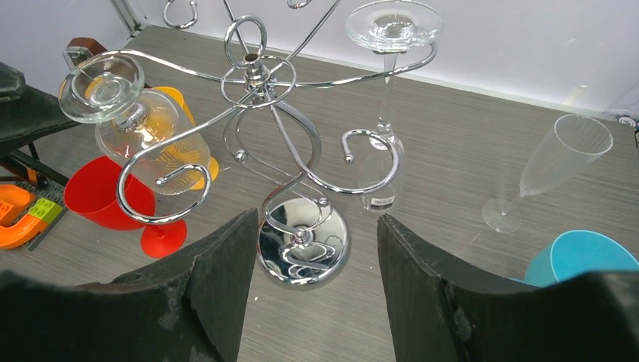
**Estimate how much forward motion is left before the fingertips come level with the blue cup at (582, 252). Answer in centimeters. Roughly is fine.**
8 centimeters ahead.

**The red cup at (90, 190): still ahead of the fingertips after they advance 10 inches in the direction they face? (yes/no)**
no

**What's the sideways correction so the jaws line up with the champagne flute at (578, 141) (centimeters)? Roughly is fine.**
28 centimeters to the right, more or less.

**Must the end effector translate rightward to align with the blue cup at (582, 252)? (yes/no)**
yes

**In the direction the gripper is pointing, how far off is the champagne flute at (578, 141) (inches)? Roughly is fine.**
The champagne flute at (578, 141) is 7 inches ahead.

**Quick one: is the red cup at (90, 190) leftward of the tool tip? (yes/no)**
yes

